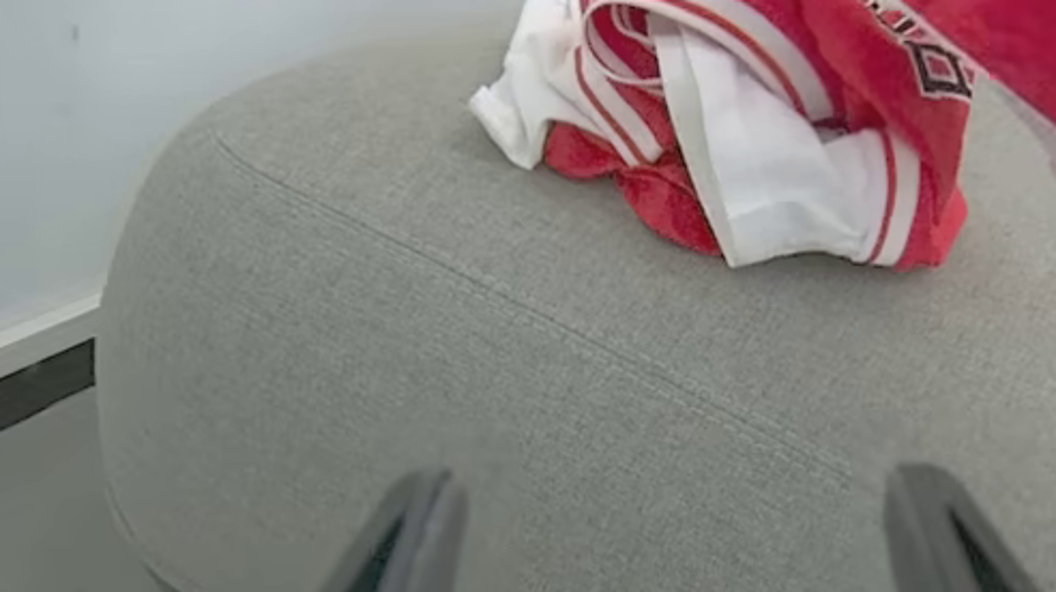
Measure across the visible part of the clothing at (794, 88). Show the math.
Physical span ~ 19.0 cm
Edges: (490, 84), (971, 91)
Span in pixels = sqrt((971 - 490)**2 + (91 - 84)**2) = 481 px
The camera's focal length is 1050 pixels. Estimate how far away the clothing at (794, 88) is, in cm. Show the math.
Depth = focal length * physical span / span in pixels = 1050 * 19.0 / 481 = 41.5 cm
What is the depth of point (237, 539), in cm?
46.6
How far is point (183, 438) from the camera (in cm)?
45.5
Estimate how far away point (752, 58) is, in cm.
38.5
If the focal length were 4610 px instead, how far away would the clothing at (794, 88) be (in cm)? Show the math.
Depth = focal length * physical span / span in pixels = 4610 * 19.0 / 481 = 182.1 cm
